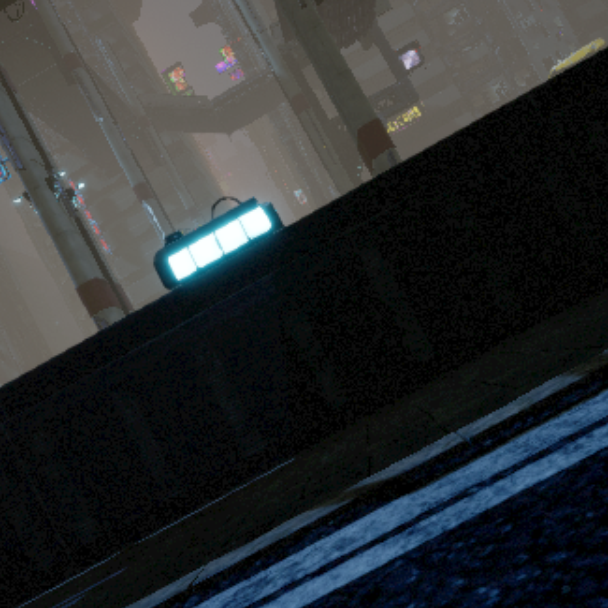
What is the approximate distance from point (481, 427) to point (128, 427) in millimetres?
4251

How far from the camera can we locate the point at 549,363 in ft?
10.1

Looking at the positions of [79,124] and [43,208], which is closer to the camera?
[43,208]

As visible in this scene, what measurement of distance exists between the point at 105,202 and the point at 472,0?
4100cm

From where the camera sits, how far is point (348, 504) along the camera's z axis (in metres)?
2.30

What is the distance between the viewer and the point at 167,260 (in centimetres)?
605

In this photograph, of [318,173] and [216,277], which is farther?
[318,173]

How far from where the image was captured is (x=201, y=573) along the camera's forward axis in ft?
8.05

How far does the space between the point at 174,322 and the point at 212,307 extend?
0.46 metres

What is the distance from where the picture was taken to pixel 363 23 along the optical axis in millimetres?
32185

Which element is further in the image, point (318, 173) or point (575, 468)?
point (318, 173)

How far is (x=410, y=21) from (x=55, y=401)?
6154 cm

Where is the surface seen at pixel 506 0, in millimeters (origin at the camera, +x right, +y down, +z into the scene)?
(20200, -29818, 61378)

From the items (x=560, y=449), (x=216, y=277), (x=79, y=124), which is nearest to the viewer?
(x=560, y=449)

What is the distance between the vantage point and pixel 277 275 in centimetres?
576

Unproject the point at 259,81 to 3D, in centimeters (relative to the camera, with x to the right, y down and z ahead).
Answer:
(-388, -1950, 5526)

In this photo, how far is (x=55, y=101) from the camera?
47.8 m

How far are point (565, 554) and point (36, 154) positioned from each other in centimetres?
2298

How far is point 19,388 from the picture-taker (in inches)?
239

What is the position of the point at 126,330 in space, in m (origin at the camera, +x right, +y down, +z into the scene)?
(-1.75, 0.29, 6.02)

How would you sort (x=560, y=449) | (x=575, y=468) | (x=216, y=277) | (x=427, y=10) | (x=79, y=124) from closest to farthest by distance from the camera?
(x=575, y=468) < (x=560, y=449) < (x=216, y=277) < (x=79, y=124) < (x=427, y=10)

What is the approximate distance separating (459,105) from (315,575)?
202ft

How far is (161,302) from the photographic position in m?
6.00
